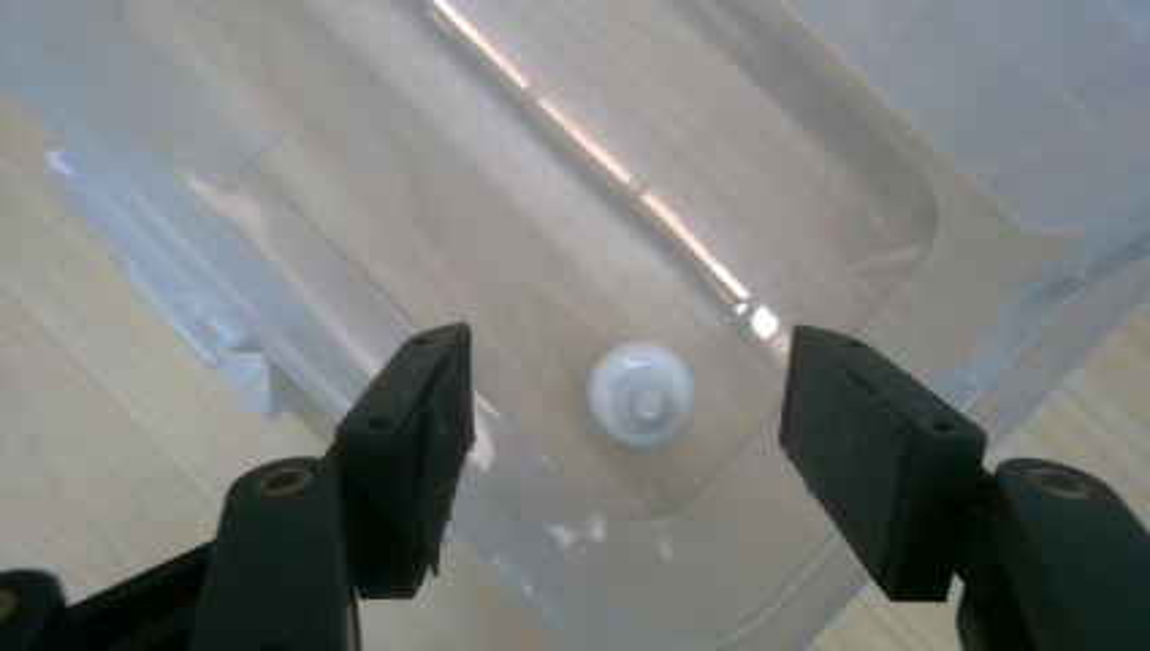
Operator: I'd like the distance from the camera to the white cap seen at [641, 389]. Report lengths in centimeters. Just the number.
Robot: 22.3
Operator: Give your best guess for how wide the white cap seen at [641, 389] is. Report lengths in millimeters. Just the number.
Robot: 38
